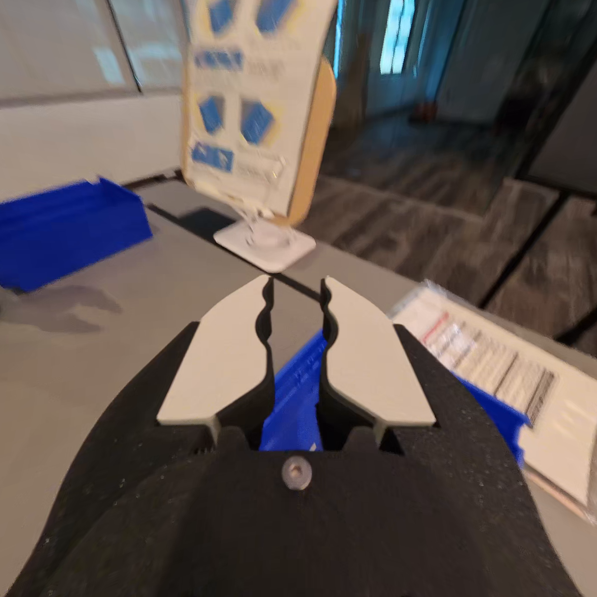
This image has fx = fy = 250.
Between the surface at [157, 177] and the surface at [36, 29], the lens is nearest to the surface at [36, 29].
Between the surface at [8, 92] and the surface at [153, 159], the lens is nearest to the surface at [8, 92].
Between the surface at [466, 168] and the surface at [43, 149], the lens is nearest to the surface at [43, 149].
The depth of the surface at [559, 249] is 6.4 feet.
Measured in 3D, the distance from the surface at [153, 159] to the surface at [8, 92] is 3.5 feet.
